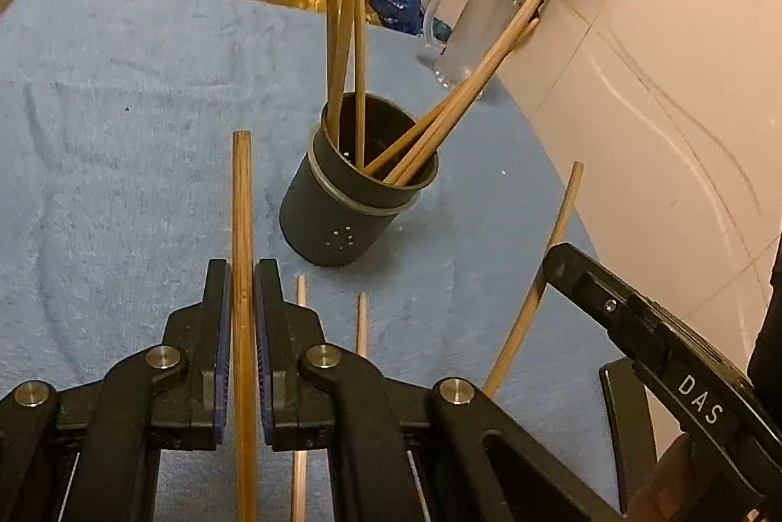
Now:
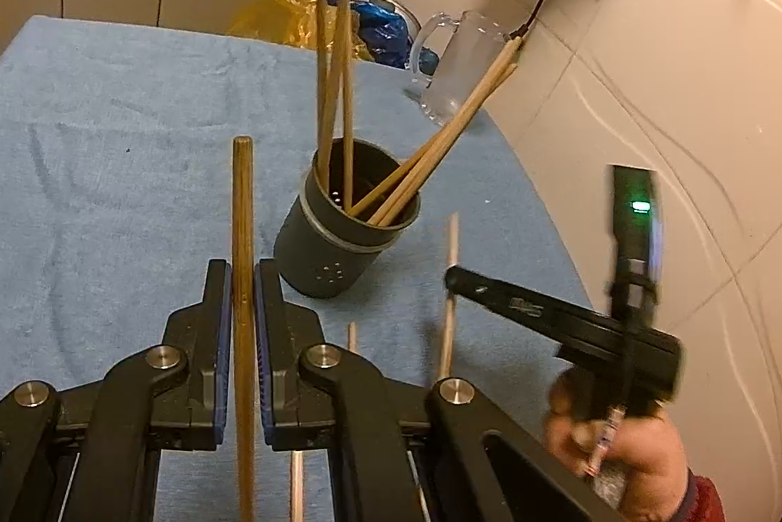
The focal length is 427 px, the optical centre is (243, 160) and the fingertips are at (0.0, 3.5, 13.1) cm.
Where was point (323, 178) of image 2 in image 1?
[333, 131]
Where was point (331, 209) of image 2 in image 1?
[342, 166]
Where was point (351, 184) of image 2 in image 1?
[364, 141]
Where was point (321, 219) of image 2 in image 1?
[332, 178]
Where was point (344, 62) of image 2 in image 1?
[355, 17]
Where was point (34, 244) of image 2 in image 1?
[23, 207]
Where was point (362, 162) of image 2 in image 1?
[375, 120]
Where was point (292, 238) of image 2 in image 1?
[300, 200]
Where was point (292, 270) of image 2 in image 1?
[299, 237]
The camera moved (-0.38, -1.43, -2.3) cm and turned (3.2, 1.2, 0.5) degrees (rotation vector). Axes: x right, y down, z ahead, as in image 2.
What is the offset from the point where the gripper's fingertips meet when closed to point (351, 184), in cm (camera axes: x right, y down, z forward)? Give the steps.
Match in image 1: (364, 141)
Lens distortion: too large to triangulate
Estimated depth ~ 30.5 cm
Right of the camera ~ 7.9 cm
Down from the camera ~ 1.7 cm
Offset = (right, down, depth) - fingertips = (7.9, 1.7, 30.5) - (0.0, 3.5, 13.1) = (7.9, -1.8, 17.4) cm
Between the fingers? no
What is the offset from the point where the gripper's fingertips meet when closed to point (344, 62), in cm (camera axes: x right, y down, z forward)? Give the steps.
Match in image 1: (355, 17)
Lens distortion: too large to triangulate
Estimated depth ~ 25.3 cm
Right of the camera ~ 6.2 cm
Down from the camera ~ -6.1 cm
Offset = (right, down, depth) - fingertips = (6.2, -6.1, 25.3) - (0.0, 3.5, 13.1) = (6.2, -9.6, 12.2) cm
Between the fingers? no
